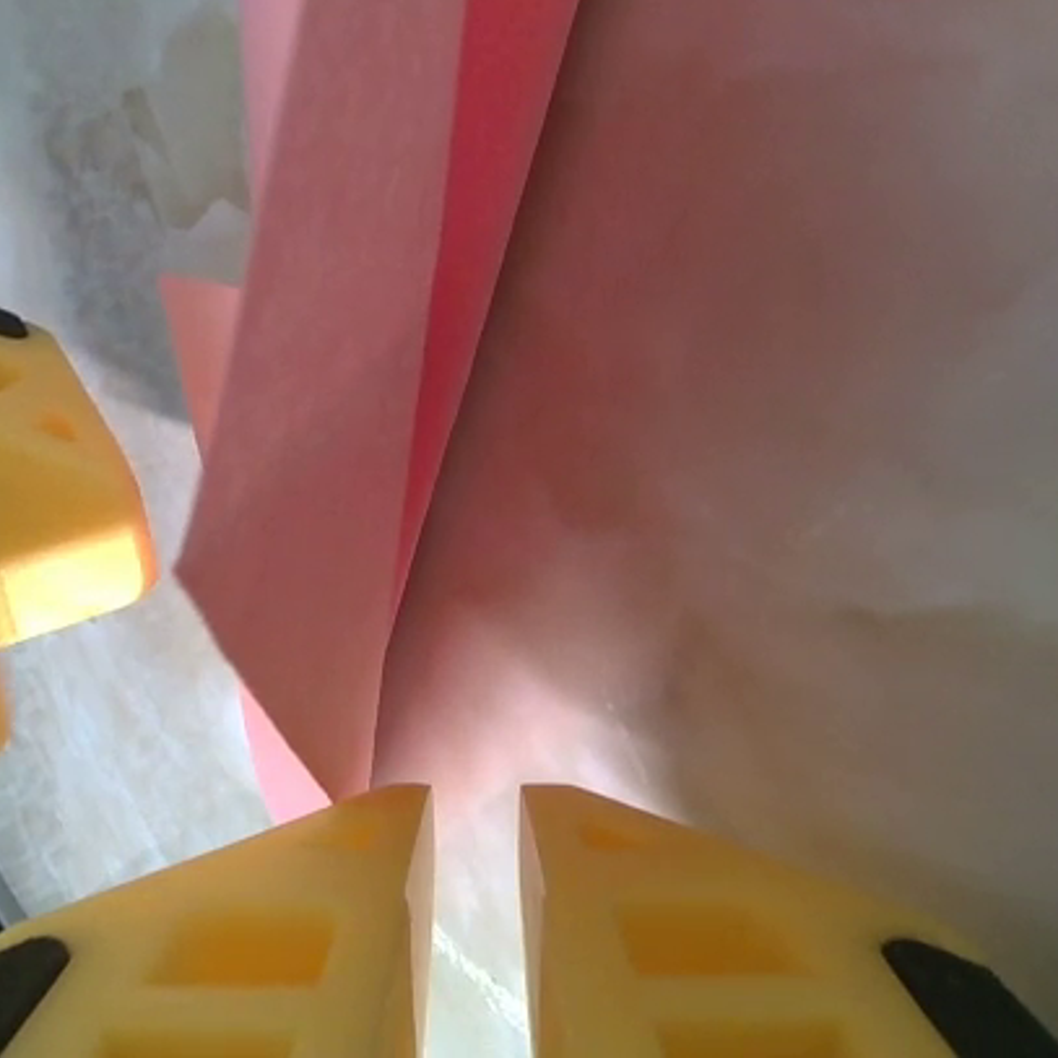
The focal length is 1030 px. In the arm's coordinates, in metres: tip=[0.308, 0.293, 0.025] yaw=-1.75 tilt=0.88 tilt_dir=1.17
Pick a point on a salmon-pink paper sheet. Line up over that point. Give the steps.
Salmon-pink paper sheet: at (440, 84)
Spot straight below the gripper: (586, 774)
Error right in the image ~ -0.003 m
Error up in the image ~ 0.065 m
Image right, in the arm's axes = (cos(yaw), sin(yaw)) = (cos(-1.75), sin(-1.75)) = (-0.178, -0.984)
Image up, in the arm's axes = (-sin(yaw), cos(yaw)) = (0.984, -0.178)
Move = error right * image right + error up * image up = -0.003 * (-0.178, -0.984) + 0.065 * (0.984, -0.178) = (0.064, -0.009) m
Goal = tip + move = (0.308, 0.293) + (0.064, -0.009) = (0.372, 0.284) m
Distance to move = sqrt(0.064**2 + (-0.009)**2) = 0.065 m
Lined up already (within 0.02 m)? 0.065 >= 0.02, so no
